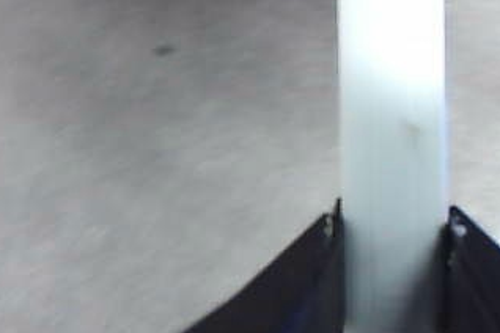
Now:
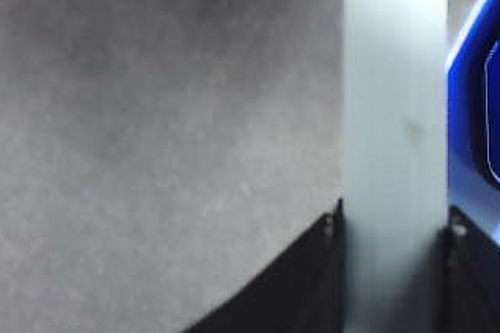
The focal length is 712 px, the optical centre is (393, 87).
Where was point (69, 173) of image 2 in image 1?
[199, 245]
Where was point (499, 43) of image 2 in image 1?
out of view
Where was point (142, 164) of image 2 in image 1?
[268, 233]
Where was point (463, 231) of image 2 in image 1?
on the gripper
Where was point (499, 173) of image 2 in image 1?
out of view
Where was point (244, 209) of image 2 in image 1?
hidden
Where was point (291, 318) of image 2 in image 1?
on the gripper
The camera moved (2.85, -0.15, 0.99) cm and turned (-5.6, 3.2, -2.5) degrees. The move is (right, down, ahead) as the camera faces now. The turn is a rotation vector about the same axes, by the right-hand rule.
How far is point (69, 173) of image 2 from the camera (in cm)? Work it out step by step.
In image 1: (199, 245)
Lens distortion: small
Without the rotation = (199, 245) rotated by (5.6, -3.2, 2.5) degrees = (154, 166)
Shift in x = 154 - 69 = 85 px
Pixels from centre = 154 - 393 = -239 px
Depth = (focal length * move right - pixels from centre * move ahead) / shift = (712 * 2.85 - (-239) * 0.99) / 85 = (2029.2 - (-236.61)) / 85 = 2265.81 / 85 = 26.7 cm
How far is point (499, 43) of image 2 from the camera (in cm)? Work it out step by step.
In image 1: out of view, so can't triangulate
Depth by eye: about 90.7 cm
